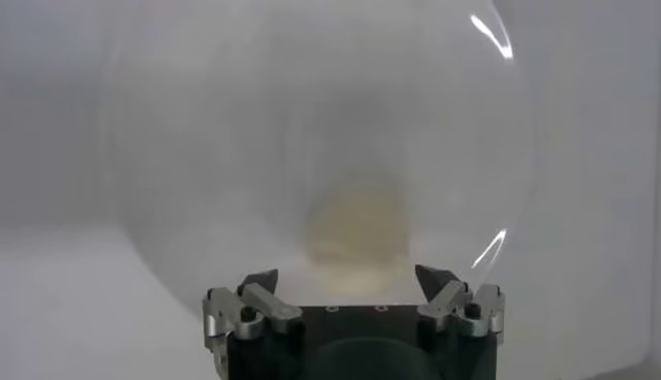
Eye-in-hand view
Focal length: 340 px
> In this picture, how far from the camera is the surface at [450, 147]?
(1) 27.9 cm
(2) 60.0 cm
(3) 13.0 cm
1
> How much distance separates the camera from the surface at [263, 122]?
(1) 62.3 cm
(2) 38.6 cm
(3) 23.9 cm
3
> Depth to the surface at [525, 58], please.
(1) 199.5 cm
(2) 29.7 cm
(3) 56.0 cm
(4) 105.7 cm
2
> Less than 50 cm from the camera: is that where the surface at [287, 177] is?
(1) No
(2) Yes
2
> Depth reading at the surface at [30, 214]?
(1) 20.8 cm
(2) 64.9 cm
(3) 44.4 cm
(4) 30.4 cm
1
